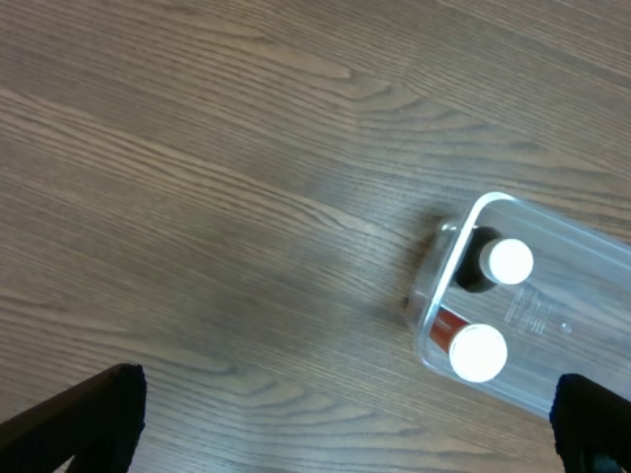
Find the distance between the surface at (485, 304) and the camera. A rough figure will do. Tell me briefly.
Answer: It's 0.38 metres away.
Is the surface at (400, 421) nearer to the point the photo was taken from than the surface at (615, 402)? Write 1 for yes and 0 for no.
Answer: 0
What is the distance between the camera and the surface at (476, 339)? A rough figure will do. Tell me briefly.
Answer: Somewhere near 0.24 metres.
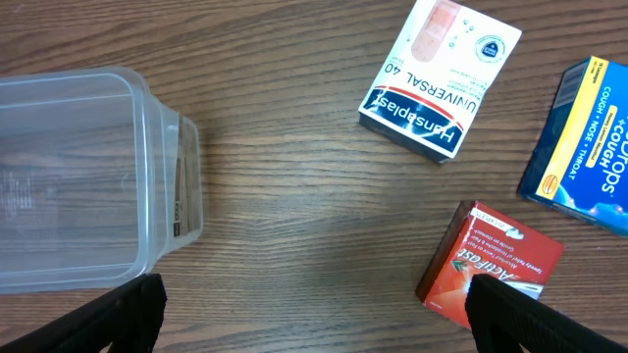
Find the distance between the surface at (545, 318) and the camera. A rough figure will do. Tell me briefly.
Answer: It's 0.06 metres away.
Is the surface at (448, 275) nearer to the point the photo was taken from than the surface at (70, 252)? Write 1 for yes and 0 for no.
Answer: 1
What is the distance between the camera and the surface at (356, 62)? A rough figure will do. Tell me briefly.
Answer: Somewhere near 0.28 metres.
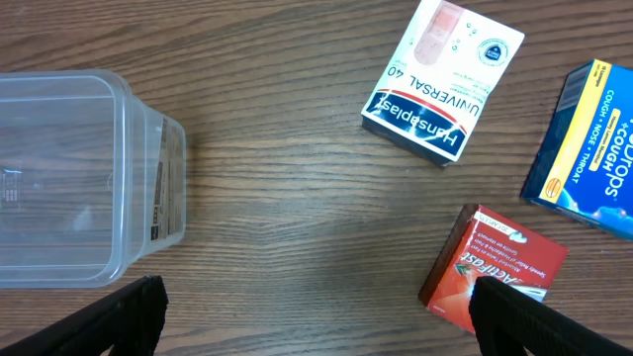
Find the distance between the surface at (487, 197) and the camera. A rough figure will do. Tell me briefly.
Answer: It's 0.26 metres away.
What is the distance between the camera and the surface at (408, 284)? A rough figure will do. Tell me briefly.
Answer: Somewhere near 0.27 metres.
